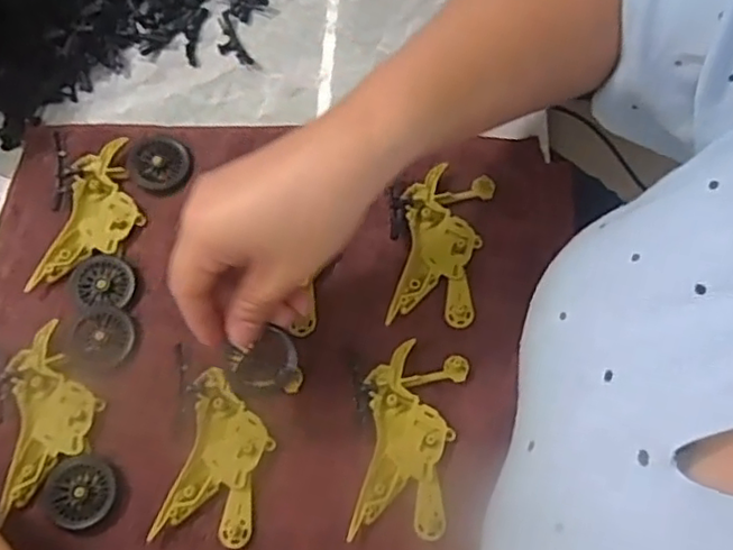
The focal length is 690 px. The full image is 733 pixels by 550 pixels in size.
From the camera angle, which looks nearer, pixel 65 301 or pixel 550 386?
pixel 550 386

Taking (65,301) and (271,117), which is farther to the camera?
(271,117)

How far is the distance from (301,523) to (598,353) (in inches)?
7.05

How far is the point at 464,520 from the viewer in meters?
0.358

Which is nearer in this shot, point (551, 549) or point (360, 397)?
point (551, 549)

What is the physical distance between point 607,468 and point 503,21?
20.6 centimetres

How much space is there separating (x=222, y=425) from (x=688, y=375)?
0.782ft

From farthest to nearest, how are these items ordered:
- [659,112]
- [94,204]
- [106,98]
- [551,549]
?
[106,98] > [94,204] > [659,112] > [551,549]

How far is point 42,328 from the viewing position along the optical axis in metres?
0.393

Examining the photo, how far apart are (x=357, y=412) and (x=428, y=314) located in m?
0.070

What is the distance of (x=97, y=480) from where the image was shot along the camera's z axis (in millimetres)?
369

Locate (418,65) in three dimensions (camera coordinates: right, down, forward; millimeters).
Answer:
(23, -94, 308)

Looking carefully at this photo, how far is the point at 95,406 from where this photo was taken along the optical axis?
1.259 feet

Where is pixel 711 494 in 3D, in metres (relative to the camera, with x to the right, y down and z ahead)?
(0.112, 0.072, 0.221)

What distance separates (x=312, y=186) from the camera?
1.004 feet

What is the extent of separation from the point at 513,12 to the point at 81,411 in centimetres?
30.7

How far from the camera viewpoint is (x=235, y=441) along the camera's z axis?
14.63 inches

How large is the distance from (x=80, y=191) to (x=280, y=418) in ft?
0.623

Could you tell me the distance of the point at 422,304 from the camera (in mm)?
400

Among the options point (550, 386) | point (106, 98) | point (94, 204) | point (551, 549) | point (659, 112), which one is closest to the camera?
point (551, 549)

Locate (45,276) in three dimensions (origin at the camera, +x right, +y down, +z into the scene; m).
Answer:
(-0.189, 0.001, 0.411)

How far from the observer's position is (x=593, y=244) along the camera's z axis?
333 millimetres

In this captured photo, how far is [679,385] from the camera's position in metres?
0.246
